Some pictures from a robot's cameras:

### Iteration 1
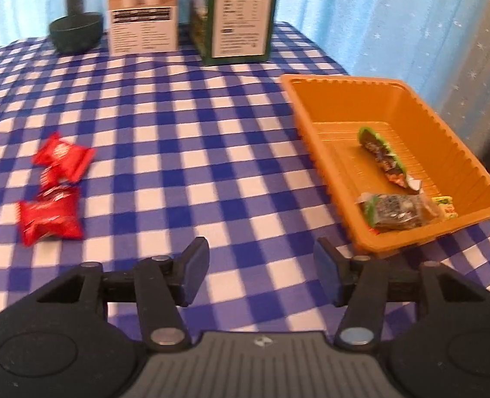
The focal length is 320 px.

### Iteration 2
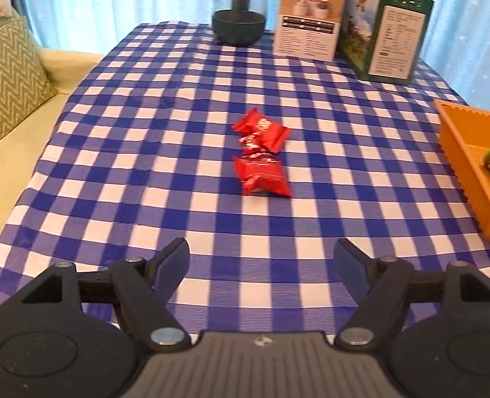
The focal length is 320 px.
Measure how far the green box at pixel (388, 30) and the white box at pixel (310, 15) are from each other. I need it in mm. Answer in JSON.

{"result_mm": 165}

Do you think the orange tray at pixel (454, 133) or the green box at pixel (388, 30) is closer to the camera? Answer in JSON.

{"result": "orange tray"}

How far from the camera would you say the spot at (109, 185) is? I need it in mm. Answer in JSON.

{"result_mm": 361}

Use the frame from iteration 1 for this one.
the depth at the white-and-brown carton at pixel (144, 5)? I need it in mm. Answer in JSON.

{"result_mm": 483}

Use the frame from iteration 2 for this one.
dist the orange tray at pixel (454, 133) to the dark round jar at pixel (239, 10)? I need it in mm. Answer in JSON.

{"result_mm": 518}

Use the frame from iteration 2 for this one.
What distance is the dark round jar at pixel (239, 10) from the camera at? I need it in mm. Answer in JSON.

{"result_mm": 629}

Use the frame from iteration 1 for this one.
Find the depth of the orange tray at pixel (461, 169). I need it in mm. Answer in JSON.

{"result_mm": 337}

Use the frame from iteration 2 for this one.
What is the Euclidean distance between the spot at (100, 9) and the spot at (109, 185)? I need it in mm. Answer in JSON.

{"result_mm": 993}

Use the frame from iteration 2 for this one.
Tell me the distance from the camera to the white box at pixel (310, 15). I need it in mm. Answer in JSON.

{"result_mm": 575}

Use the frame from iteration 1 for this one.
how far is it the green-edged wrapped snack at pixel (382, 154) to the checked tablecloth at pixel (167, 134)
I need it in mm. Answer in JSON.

{"result_mm": 272}

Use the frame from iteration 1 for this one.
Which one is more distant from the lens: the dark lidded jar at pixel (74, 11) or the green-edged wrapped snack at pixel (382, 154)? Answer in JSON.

{"result": "dark lidded jar"}

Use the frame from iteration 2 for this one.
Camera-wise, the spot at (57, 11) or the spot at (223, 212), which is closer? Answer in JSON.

{"result": "spot at (223, 212)"}

